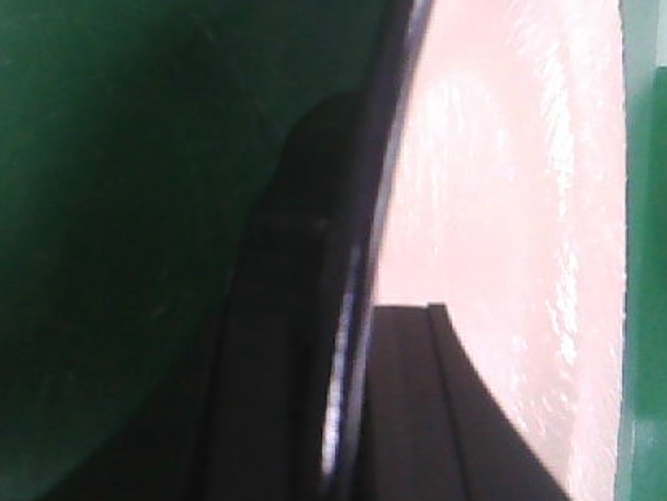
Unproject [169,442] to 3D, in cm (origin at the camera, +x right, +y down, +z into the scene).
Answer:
(-1.5, 1.8, 7.7)

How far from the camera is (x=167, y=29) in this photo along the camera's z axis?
180mm

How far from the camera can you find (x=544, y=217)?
224 mm

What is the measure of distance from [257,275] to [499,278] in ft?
0.426

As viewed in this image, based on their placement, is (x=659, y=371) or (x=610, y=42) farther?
(x=659, y=371)

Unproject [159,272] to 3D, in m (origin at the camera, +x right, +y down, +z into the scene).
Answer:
(-0.039, 0.005, 0.179)

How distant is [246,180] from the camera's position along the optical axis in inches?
7.63

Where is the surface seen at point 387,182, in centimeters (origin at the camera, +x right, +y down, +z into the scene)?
(0.6, -0.8, 8.9)

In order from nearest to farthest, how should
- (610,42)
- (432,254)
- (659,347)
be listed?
(432,254)
(610,42)
(659,347)

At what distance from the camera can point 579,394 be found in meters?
0.245

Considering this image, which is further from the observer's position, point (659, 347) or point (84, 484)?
point (659, 347)

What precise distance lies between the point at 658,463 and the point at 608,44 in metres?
0.236

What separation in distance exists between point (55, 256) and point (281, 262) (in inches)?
3.24

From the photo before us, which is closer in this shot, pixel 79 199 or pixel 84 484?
pixel 84 484

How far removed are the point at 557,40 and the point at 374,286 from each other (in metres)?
0.139

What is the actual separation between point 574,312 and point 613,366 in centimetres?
3.0

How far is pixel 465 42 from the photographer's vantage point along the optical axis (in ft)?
0.573

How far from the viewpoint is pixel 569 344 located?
241mm

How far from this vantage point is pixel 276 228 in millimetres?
105

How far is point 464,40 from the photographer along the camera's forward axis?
0.570 feet

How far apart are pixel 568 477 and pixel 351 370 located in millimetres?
176

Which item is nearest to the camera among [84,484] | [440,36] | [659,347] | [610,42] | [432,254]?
[84,484]

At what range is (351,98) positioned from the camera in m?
0.207
